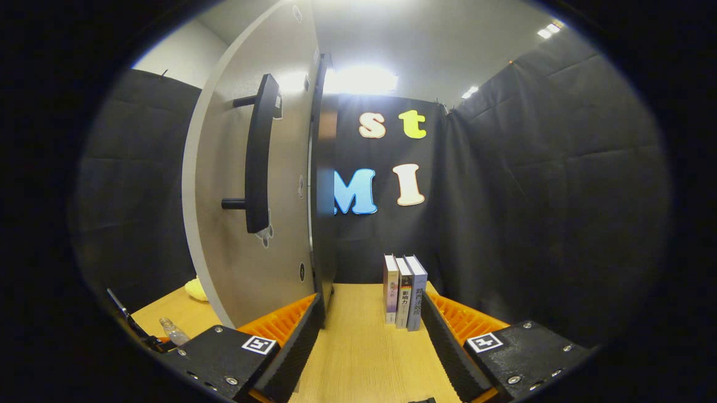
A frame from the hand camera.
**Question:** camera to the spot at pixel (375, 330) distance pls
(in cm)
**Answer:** Approximately 40.8 centimetres.

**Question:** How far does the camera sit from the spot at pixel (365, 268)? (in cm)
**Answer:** Approximately 89.3 centimetres.

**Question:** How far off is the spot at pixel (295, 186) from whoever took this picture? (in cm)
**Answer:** Approximately 32.7 centimetres.

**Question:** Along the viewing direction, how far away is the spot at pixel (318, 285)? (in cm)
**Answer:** Approximately 41.0 centimetres.

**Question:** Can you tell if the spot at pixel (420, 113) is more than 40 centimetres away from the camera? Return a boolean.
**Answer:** True

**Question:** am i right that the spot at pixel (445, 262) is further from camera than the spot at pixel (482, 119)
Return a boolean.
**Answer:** True

